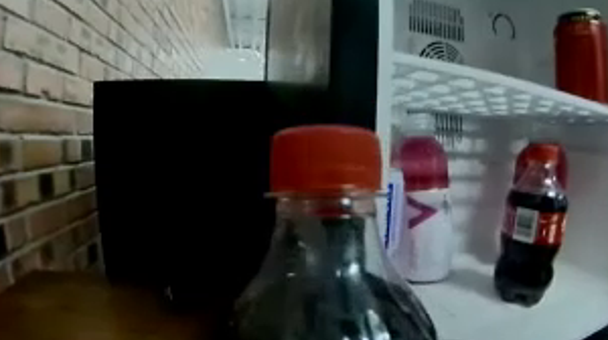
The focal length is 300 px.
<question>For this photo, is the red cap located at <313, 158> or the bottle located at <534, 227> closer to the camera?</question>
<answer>The red cap.</answer>
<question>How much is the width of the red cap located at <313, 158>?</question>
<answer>1.9 centimeters.</answer>
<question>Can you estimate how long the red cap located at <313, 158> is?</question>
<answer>3.3 centimeters.</answer>
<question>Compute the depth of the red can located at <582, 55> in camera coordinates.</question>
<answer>24.7 centimeters.</answer>
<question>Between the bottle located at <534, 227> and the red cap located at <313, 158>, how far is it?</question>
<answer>26.0 centimeters.</answer>
